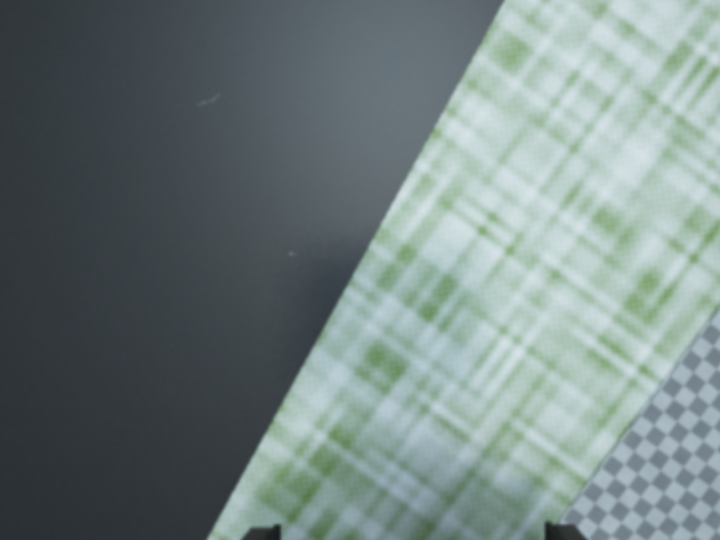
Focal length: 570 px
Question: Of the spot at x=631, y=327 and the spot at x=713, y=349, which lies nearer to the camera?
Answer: the spot at x=631, y=327

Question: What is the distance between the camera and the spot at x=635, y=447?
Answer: approx. 93.8 cm

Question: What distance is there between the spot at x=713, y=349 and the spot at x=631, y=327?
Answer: approx. 91.9 cm

